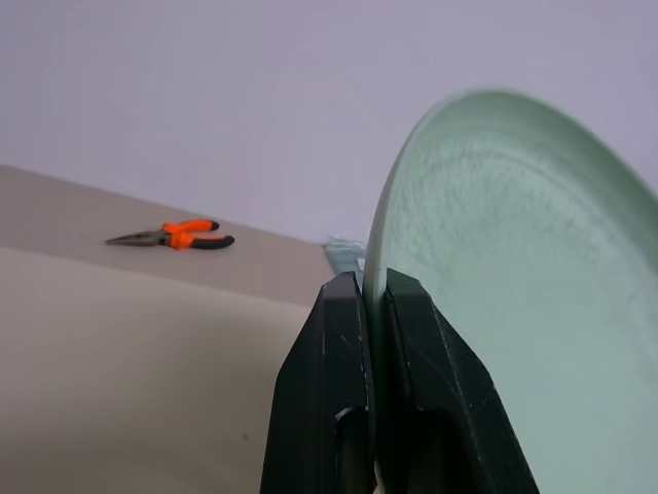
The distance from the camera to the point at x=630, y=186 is 18.2 centimeters.
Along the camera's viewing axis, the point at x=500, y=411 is 6.1 centimeters out.
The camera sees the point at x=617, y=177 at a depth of 18.2 centimeters.
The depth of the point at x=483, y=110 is 15.3 centimeters.
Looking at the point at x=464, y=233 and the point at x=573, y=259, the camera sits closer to the point at x=464, y=233.
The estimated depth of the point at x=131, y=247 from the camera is 45.9 centimeters.
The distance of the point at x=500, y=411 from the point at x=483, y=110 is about 12.4 centimeters.
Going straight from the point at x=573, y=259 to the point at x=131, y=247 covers 43.5 centimeters.
